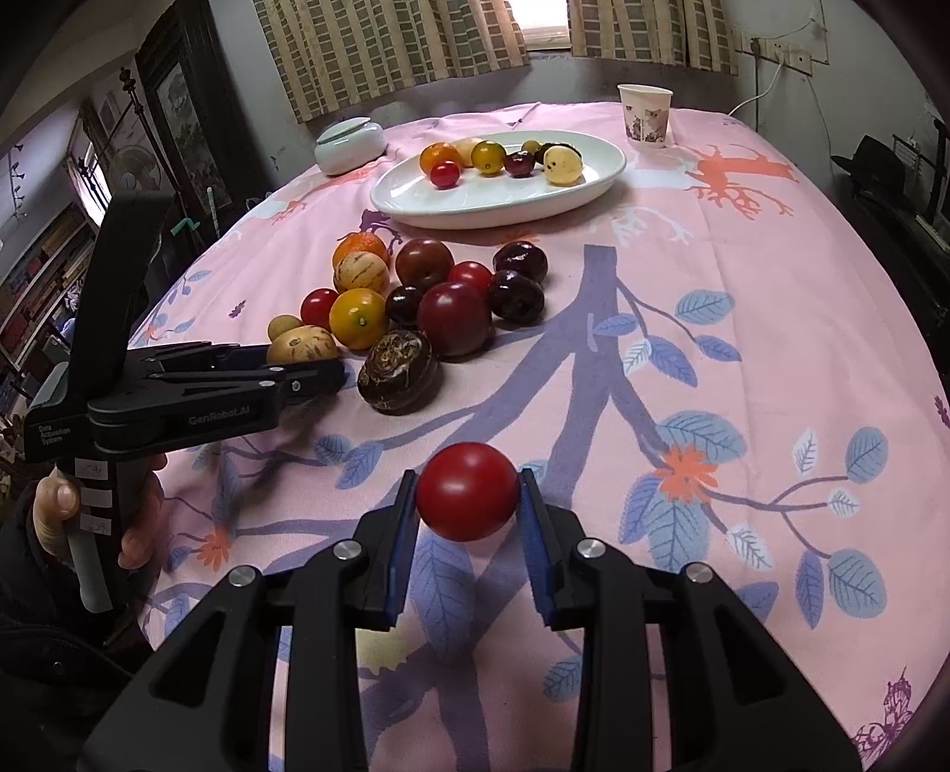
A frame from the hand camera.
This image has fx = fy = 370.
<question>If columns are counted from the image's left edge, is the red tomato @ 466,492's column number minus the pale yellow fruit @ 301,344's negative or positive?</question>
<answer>Positive</answer>
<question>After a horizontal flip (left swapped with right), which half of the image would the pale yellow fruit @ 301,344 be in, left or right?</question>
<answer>Right</answer>
